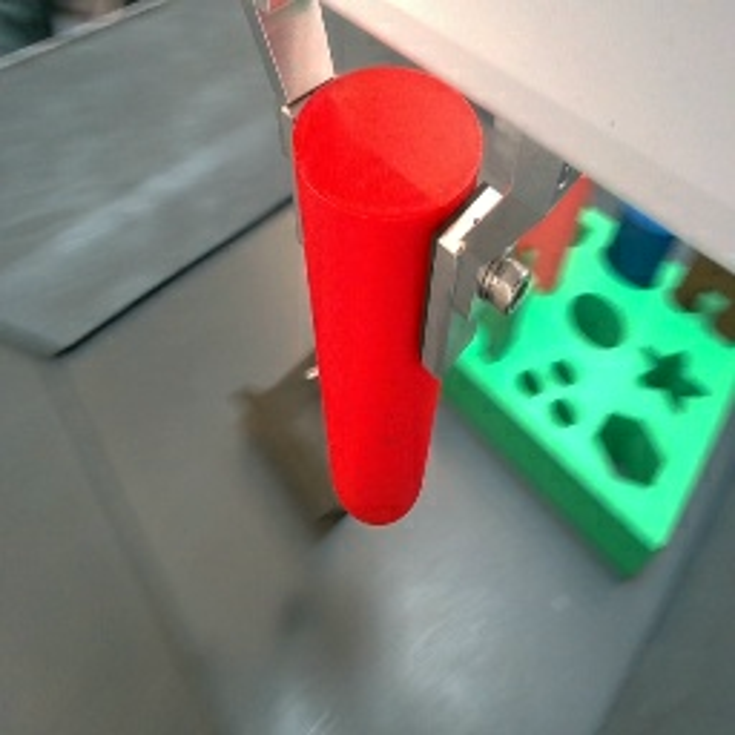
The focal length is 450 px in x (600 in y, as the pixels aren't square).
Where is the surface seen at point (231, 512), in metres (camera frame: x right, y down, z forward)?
(-0.109, 0.093, 0.381)

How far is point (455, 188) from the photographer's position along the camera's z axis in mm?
111

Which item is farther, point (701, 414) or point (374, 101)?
point (701, 414)

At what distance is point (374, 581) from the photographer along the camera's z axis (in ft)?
1.158

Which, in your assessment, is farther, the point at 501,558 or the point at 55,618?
the point at 501,558

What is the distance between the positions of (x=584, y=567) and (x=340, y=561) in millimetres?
195

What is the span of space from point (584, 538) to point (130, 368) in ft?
1.440

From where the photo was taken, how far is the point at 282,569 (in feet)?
1.176

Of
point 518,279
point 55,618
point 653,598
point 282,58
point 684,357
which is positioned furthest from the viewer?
point 684,357

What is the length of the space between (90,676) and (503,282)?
1.012ft

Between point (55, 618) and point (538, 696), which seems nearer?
point (55, 618)

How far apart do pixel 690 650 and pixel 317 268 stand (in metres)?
0.337

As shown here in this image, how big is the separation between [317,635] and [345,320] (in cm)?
25.8

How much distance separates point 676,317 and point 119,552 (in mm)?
507

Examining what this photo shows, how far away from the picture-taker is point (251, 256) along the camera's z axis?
52.7 centimetres

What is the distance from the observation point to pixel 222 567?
1.180 feet

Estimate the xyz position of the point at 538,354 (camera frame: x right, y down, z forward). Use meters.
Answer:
(0.158, -0.008, 0.393)

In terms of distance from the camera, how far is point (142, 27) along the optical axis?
1.622 ft

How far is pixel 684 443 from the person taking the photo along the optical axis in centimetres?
35.1

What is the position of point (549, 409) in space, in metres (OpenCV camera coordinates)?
(0.159, 0.026, 0.373)

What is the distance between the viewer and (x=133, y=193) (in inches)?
19.23

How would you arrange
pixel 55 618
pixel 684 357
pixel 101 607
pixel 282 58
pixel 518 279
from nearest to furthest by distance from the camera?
pixel 518 279, pixel 282 58, pixel 55 618, pixel 101 607, pixel 684 357

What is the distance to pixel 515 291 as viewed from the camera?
4.30 inches
